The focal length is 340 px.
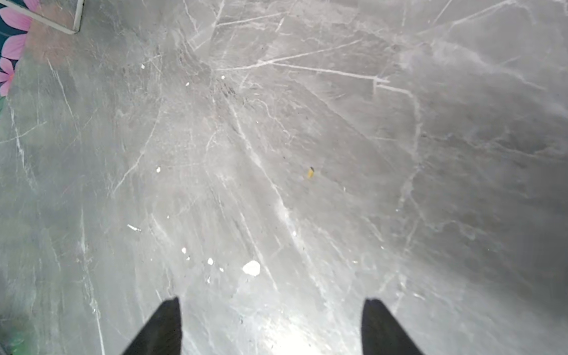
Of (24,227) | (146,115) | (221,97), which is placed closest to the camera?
(221,97)

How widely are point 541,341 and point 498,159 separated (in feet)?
0.244

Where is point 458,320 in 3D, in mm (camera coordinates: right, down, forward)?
(82, 62, 174)

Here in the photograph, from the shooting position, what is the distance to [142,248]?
0.284 metres

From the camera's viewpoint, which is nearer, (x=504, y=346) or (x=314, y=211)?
(x=504, y=346)

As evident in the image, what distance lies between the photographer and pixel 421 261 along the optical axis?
0.602 ft

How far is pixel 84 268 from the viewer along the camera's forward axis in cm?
31.9

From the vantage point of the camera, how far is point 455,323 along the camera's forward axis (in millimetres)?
175

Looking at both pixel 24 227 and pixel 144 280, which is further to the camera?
pixel 24 227

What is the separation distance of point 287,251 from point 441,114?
4.61 inches

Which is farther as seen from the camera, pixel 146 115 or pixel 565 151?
pixel 146 115

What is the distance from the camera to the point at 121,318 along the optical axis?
28.6 centimetres

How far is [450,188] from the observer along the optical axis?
7.05 inches

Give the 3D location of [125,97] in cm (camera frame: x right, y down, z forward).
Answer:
(-15.8, -7.6, 32.0)

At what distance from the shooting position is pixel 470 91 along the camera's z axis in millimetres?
177

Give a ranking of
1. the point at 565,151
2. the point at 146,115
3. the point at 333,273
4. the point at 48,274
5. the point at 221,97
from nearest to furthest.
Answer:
1. the point at 565,151
2. the point at 333,273
3. the point at 221,97
4. the point at 146,115
5. the point at 48,274

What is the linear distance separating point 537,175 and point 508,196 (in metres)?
0.015

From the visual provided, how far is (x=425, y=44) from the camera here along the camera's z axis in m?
0.189

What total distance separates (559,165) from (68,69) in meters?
0.466

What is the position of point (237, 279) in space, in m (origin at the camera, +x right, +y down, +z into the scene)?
(-0.032, 0.062, 0.236)

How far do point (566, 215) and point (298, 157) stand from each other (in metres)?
0.134

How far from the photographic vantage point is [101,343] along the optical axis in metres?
0.085

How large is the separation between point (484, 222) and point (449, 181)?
23 millimetres
